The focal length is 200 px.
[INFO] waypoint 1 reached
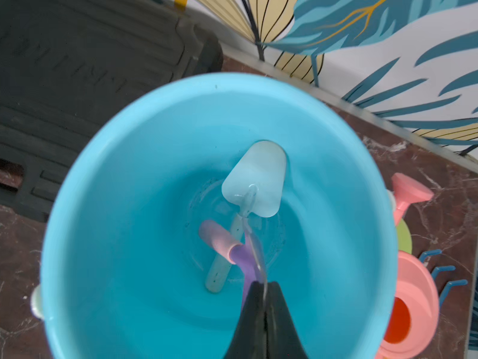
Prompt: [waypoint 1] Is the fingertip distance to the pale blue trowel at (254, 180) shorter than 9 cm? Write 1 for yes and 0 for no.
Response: 0

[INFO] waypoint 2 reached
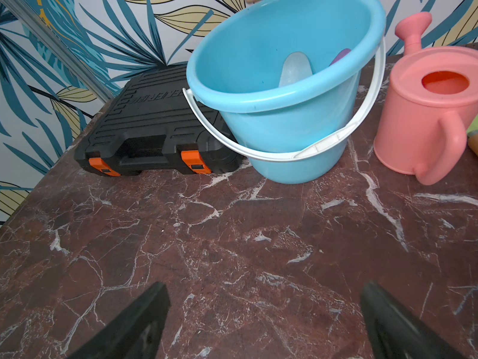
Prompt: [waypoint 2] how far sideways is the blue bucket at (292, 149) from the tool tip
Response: 3.2 cm right

